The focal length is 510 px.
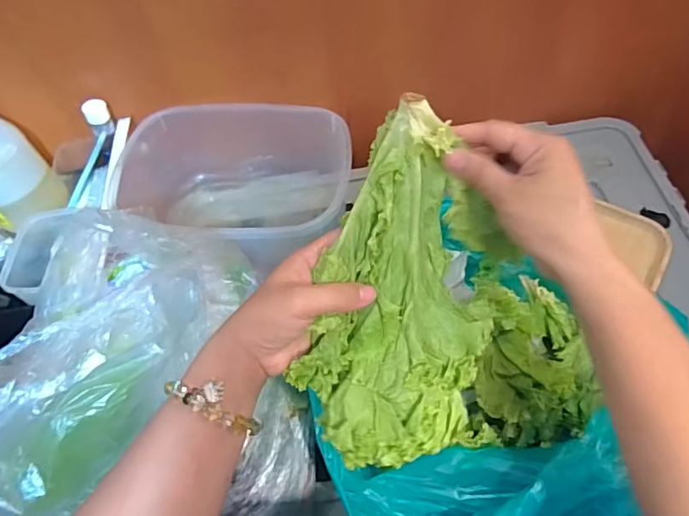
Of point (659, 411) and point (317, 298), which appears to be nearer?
point (659, 411)

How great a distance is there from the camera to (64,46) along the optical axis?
2.399ft

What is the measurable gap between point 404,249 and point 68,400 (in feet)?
0.821

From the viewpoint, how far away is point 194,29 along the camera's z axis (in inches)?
28.94

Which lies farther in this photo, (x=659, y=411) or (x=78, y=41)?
(x=78, y=41)

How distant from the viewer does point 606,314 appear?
0.294m

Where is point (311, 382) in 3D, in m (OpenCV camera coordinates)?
(-0.025, 0.094, 0.391)

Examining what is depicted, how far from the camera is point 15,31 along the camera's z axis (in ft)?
2.316

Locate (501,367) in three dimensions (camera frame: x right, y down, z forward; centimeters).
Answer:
(17.2, 12.0, 55.4)

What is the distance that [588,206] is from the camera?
303mm

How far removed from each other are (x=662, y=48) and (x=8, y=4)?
1002 millimetres

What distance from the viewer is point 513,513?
43.3cm

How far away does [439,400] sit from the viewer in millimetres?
387

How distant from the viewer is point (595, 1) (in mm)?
779

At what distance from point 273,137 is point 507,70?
16.56 inches

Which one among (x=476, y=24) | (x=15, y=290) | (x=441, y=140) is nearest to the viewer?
(x=441, y=140)

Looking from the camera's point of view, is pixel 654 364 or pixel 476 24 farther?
pixel 476 24

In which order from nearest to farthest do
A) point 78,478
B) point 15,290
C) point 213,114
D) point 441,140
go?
point 441,140 < point 78,478 < point 15,290 < point 213,114

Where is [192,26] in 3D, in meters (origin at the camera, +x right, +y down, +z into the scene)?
(-0.213, -0.325, 0.730)

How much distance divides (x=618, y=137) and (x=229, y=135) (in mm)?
689

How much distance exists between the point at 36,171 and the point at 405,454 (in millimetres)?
717

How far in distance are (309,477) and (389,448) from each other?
0.248 metres

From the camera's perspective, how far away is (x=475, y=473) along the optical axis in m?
0.485
